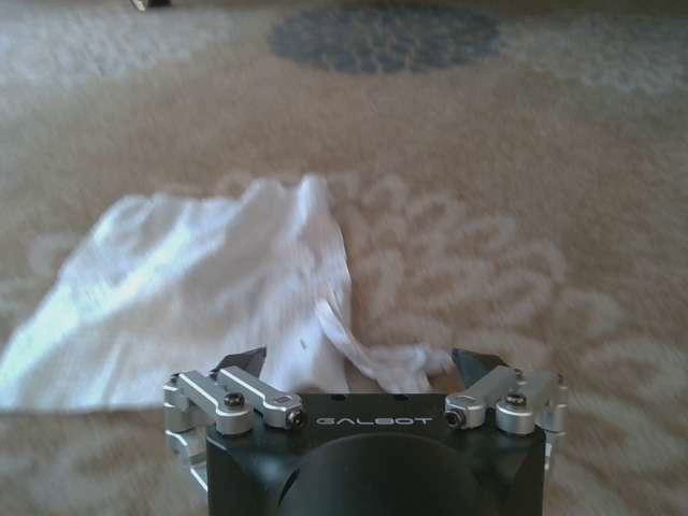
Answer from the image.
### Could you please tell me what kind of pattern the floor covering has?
It has pale, curling, swirl-like shapes on a tan background.

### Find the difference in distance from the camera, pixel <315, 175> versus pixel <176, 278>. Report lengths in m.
0.085

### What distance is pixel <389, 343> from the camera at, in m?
0.241

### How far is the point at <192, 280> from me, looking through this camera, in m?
0.266

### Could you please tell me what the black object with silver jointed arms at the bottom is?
It is a robotic gripper.

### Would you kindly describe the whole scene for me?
A white piece of fabric lies on a tan patterned carpet, with a narrow twisted white piece beside it. A dark gripper with silver linkages is at the bottom of the view, and a dark bluish-grey oval patch appears on the carpet near the top. The picture is somewhat blurry.

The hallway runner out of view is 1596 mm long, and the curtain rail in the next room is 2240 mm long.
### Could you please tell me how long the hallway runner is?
1596 mm

